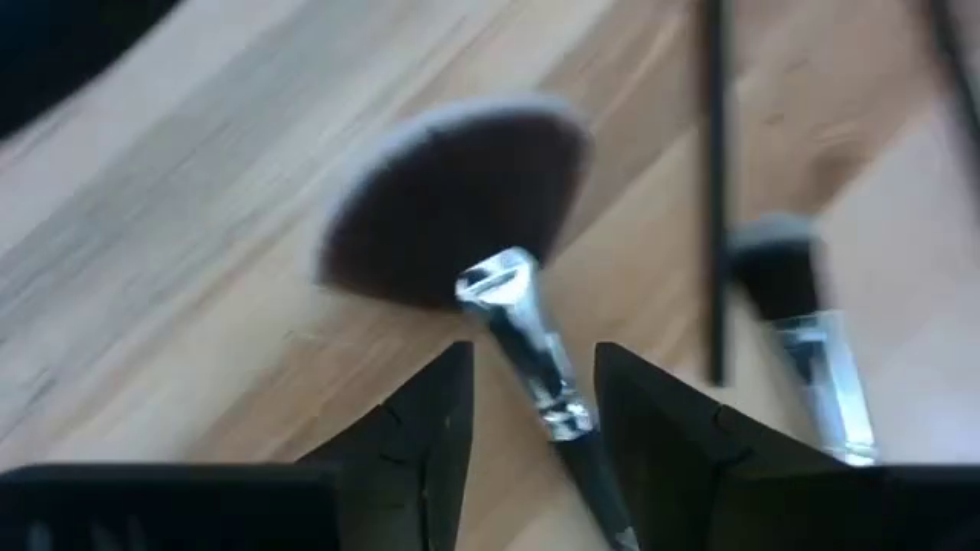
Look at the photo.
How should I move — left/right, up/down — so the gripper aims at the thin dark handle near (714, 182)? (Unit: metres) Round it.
right by 0.05, up by 0.03
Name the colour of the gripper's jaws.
The gripper's jaws are black.
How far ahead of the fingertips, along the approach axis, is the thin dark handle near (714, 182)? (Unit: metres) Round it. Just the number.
0.04
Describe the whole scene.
A gripper is positioned over a wooden surface with its jaws on either side of a fan-shaped brush. Another brush with a shiny ferrule lies to the right, along with thin dark rod-like objects. The image is somewhat blurry.
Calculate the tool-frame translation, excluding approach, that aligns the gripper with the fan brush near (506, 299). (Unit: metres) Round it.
left by 0.01, up by 0.01
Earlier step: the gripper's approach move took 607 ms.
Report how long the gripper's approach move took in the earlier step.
The approach move took 607 ms.
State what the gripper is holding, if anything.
Nothing is clearly held; a brush lies between the open jaws.
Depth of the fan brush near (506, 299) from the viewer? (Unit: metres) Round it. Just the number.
0.12
